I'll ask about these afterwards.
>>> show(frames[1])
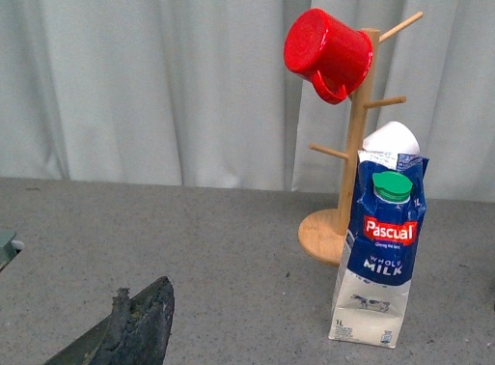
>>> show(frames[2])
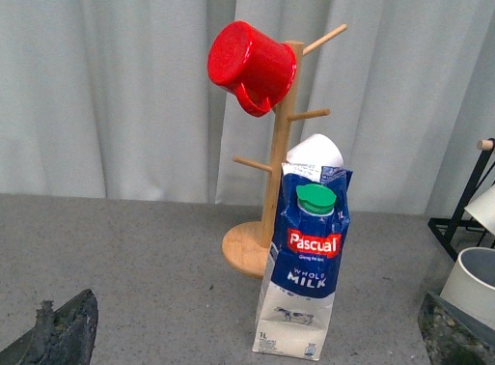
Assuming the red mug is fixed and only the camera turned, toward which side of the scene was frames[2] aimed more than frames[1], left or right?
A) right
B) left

A

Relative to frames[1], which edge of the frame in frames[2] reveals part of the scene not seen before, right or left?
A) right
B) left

A

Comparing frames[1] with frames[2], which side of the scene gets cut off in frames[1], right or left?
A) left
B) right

B

